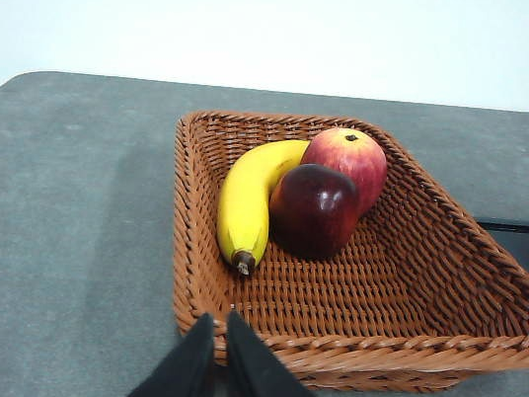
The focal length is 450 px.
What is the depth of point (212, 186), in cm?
39.0
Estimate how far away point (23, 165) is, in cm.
44.8
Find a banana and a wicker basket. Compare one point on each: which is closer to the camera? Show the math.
Banana: pixel (251, 180), depth ~ 34.3 cm
Wicker basket: pixel (417, 308), depth ~ 30.0 cm
Compare the depths: 30.0 < 34.3
Closer: wicker basket
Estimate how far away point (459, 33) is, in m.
0.689
